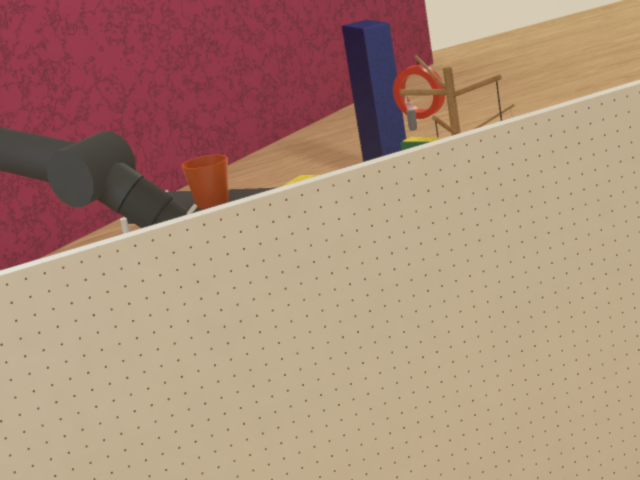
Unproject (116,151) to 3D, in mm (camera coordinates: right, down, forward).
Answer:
(-303, -132, 2012)

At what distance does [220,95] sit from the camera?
6.052 m

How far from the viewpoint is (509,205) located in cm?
211.3

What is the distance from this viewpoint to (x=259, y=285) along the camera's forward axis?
1941 mm

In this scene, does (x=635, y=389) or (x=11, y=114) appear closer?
(x=635, y=389)

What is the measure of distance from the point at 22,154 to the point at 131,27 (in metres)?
3.598

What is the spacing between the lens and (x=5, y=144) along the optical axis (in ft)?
6.868

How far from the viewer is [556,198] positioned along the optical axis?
2153 millimetres

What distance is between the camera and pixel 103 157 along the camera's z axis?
6.525 ft

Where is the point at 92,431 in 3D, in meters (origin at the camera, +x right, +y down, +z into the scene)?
(-0.315, 0.265, 1.870)

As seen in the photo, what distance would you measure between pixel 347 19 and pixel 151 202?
4957 millimetres

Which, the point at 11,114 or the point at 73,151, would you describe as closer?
the point at 73,151

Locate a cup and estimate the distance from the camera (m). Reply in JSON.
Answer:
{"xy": [207, 180], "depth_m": 2.457}

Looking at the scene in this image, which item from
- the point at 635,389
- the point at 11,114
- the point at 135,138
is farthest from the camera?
the point at 135,138

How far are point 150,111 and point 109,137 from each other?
3705 mm

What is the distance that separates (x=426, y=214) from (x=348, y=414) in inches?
12.85

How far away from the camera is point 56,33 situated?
206.28 inches

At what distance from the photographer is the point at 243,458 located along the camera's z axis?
78.32 inches
